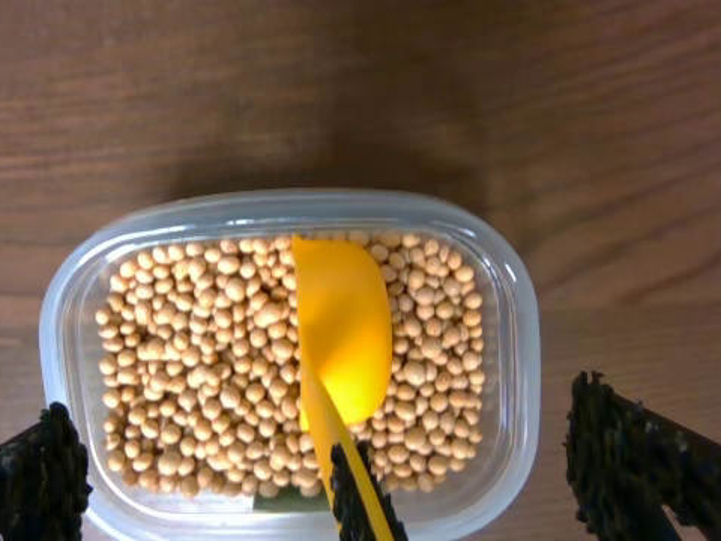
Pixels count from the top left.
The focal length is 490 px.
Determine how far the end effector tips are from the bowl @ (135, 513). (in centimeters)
Straight-line range from the fingertips to the bowl @ (135, 513): 11.0 cm.

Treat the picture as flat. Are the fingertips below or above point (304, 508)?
In the picture, the fingertips are above point (304, 508).

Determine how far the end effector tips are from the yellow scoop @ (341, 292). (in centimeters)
Straight-line range from the fingertips to the yellow scoop @ (341, 292): 6.2 cm.

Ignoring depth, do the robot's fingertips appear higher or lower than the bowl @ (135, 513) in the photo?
In the photo, the robot's fingertips appear higher than the bowl @ (135, 513).

